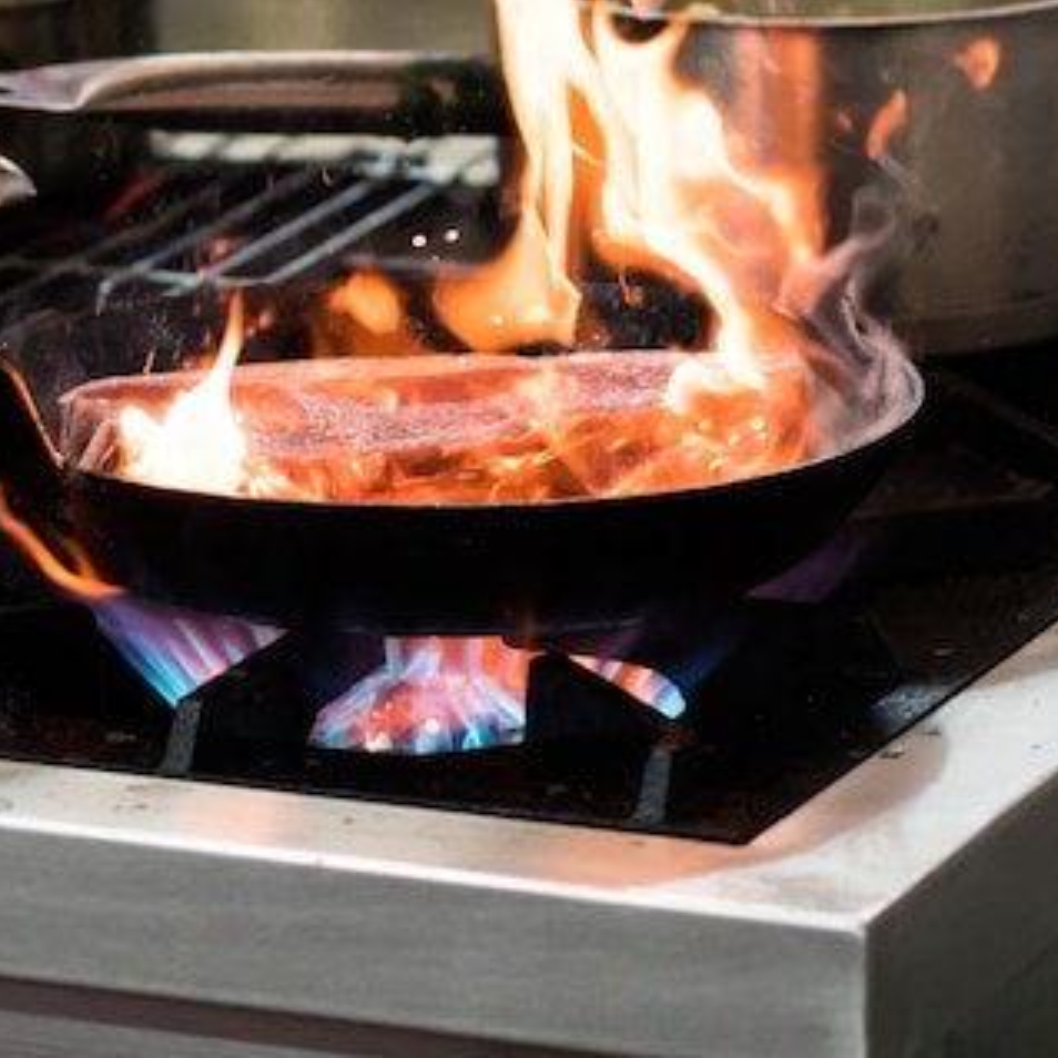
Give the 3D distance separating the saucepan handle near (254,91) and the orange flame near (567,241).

0.4 feet.

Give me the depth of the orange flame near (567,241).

6.4 feet.

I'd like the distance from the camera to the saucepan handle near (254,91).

6.4 feet.

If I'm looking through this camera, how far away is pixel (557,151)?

6.4 feet.

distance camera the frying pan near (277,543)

5.5 feet.

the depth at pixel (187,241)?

6.9 feet.

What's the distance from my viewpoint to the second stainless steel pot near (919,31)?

6.3 feet.

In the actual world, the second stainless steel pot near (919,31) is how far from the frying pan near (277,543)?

1.2 feet.

